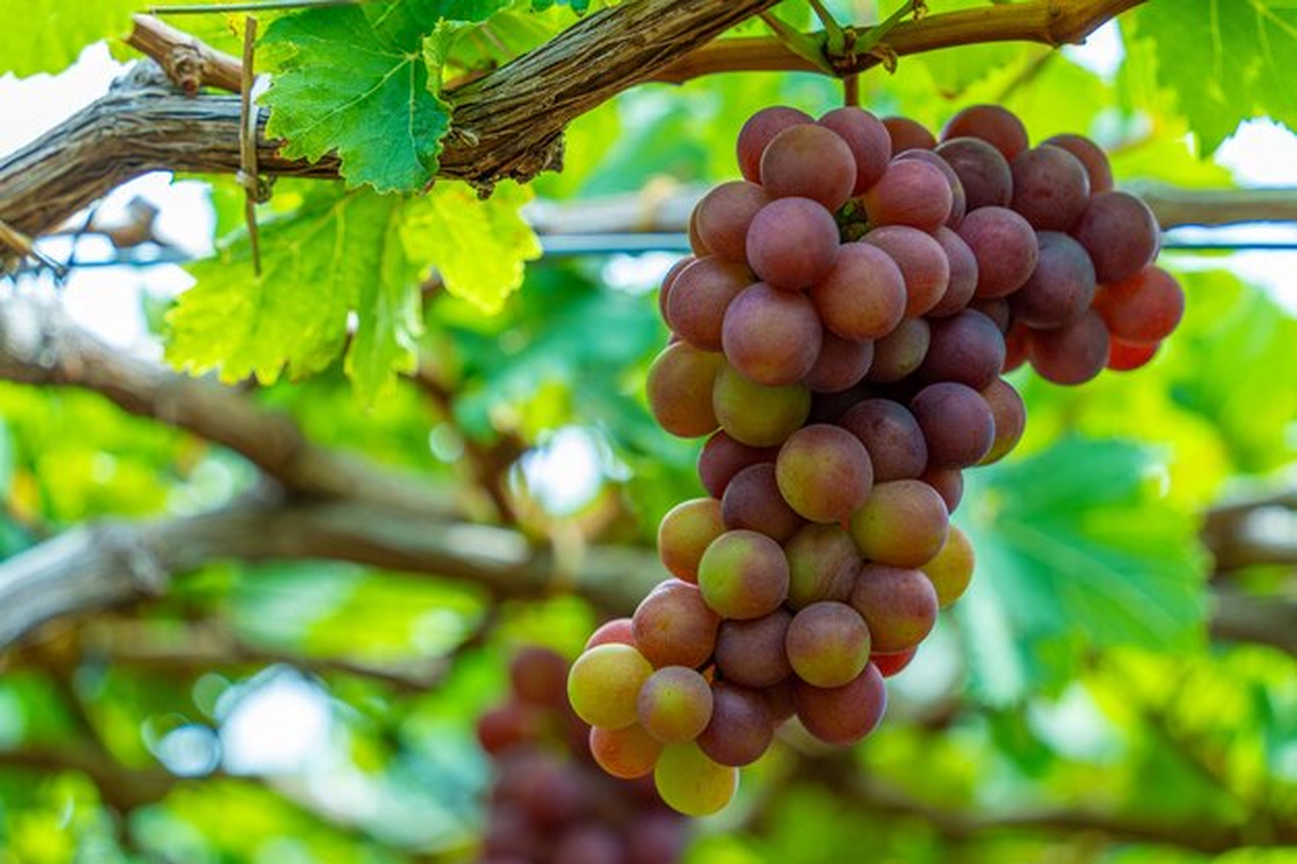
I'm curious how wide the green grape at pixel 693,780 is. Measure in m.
Around 0.017 m, I'd say.
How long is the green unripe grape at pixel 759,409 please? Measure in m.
I make the green unripe grape at pixel 759,409 about 0.020 m.
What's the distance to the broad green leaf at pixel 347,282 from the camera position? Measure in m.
Looks like 0.622 m.
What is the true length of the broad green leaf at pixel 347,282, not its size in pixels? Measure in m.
I'd say 0.097 m.
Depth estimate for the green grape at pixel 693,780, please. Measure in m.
The green grape at pixel 693,780 sits about 0.498 m away.
